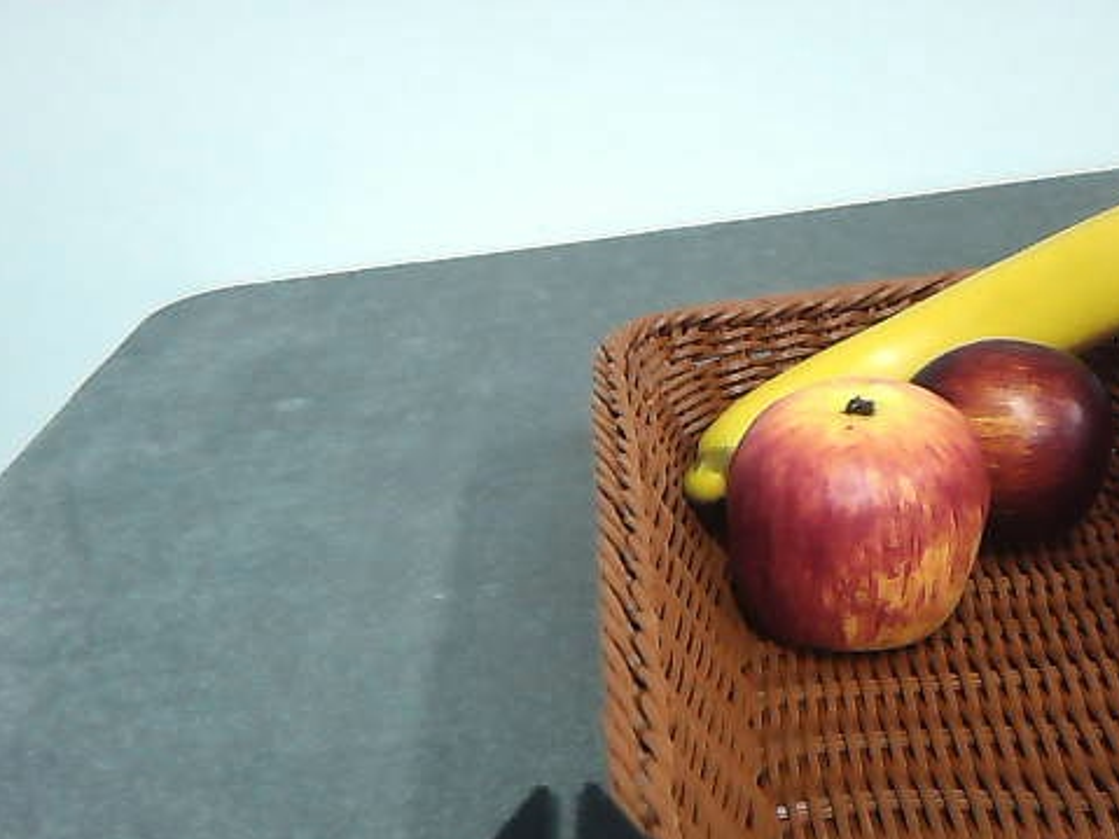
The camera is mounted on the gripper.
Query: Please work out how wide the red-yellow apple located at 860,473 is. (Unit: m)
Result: 0.066
